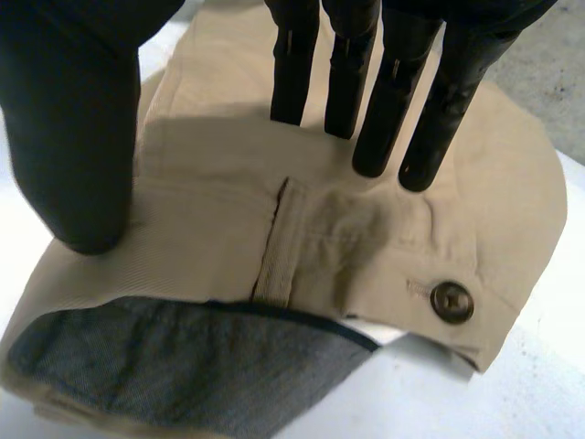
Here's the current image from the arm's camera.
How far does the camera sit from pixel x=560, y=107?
23.2 in

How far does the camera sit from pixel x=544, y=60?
22.8 in

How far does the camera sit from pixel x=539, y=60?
22.9 in

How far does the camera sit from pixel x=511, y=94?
24.4 in

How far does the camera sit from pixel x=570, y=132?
23.3 in

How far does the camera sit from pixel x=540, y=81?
23.3 in

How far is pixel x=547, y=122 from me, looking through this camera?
23.8 in

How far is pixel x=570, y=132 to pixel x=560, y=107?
1.8 in

